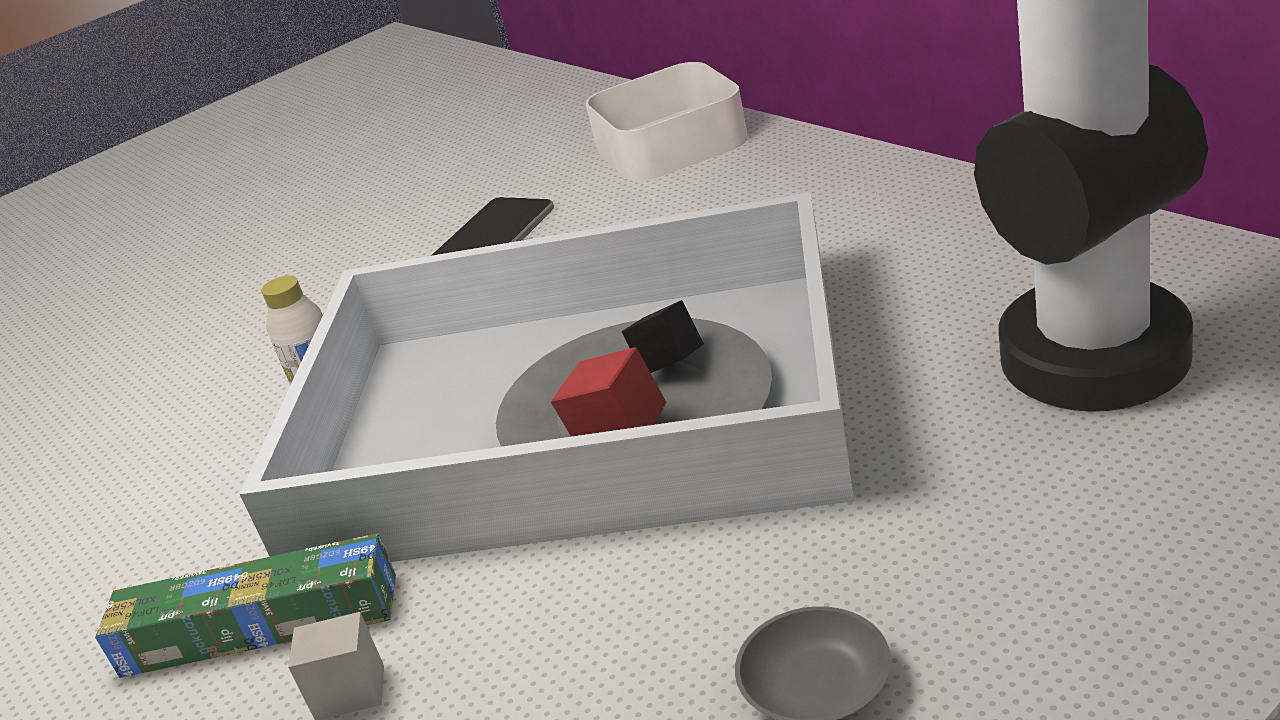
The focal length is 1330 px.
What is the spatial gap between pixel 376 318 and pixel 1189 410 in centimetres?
65.3

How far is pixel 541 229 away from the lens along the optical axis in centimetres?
128.9

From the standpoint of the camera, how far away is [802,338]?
3.373ft

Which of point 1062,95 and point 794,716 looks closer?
point 794,716

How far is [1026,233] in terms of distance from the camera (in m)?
0.850

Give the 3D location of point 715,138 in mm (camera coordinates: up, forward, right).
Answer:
(223, 1335, 76)

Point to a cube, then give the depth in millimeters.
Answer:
[664, 336], 985 millimeters

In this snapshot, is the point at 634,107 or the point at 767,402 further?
the point at 634,107

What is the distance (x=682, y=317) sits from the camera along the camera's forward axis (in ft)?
3.292

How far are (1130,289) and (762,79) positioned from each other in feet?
2.929

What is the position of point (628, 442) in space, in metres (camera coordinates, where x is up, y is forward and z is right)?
(-0.053, 0.844, -0.007)

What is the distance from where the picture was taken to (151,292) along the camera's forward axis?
1358 millimetres

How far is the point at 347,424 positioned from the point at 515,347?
15.2 cm

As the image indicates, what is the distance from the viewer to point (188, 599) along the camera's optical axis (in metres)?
0.860

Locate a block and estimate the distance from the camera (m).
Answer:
(609, 395), 0.905 m

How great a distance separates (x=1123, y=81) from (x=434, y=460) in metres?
0.487

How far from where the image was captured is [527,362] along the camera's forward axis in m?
1.084

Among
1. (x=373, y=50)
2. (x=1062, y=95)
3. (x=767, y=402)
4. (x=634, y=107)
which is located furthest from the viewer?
(x=373, y=50)

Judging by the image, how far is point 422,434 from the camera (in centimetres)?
102.9
